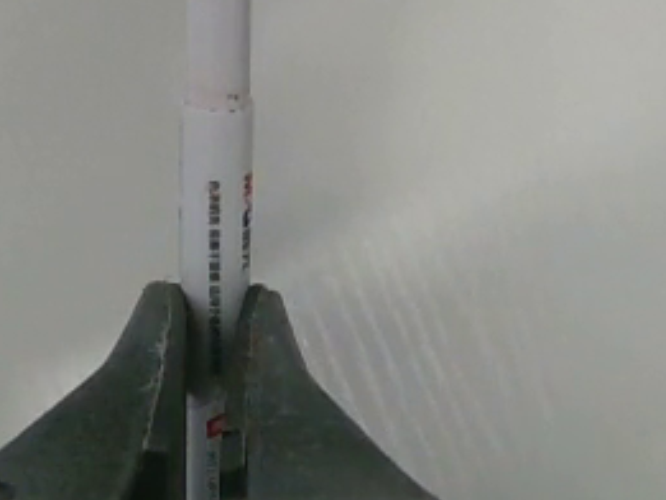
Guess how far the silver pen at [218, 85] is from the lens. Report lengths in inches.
5.1 inches.
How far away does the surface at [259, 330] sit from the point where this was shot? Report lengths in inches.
4.8 inches.
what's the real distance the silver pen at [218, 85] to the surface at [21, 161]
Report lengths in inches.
3.1 inches.
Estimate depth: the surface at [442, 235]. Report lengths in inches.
8.9 inches.
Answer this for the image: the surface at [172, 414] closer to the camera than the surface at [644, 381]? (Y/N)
Y.
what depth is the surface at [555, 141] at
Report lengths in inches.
9.1 inches.
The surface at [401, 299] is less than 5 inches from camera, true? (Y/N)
N.
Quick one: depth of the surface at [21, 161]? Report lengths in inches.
7.6 inches.
